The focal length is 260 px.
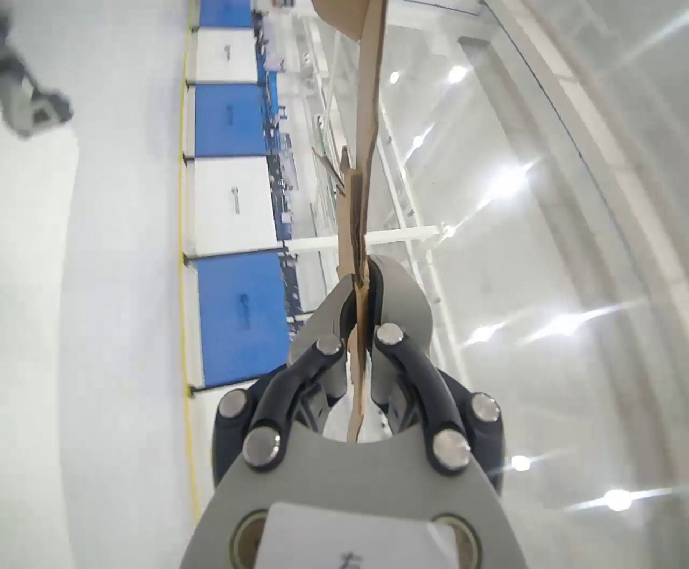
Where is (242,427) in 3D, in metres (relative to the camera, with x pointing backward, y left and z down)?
(-0.065, 0.031, 0.042)

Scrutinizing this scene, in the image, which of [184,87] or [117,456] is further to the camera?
[184,87]

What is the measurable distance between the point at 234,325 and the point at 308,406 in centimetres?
333.2

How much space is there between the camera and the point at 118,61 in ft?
6.41

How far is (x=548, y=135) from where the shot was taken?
3.43 meters

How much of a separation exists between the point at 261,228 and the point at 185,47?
3.47m

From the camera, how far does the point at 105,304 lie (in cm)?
159.8

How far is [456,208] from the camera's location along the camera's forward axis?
177.41 inches

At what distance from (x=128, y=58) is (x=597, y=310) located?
5885 millimetres

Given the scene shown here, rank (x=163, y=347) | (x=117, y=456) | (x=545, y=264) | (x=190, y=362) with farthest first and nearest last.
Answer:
1. (x=545, y=264)
2. (x=190, y=362)
3. (x=163, y=347)
4. (x=117, y=456)

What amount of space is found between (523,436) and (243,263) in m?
4.75

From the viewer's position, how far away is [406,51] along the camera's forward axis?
4.45 meters

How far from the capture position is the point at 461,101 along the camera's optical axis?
14.286 feet

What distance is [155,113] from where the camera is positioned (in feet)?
8.84

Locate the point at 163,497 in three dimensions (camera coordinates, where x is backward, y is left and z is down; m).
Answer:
(-1.769, 1.527, 1.774)

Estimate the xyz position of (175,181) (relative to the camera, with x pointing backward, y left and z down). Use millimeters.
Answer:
(-3106, 2315, -1112)

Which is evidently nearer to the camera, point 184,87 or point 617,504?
point 617,504

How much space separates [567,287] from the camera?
344.3 centimetres

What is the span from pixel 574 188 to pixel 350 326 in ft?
14.34

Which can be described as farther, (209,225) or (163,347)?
(209,225)

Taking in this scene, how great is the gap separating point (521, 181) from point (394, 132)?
251.7cm

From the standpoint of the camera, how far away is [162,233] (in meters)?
2.62

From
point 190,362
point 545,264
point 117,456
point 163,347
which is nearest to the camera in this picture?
point 117,456
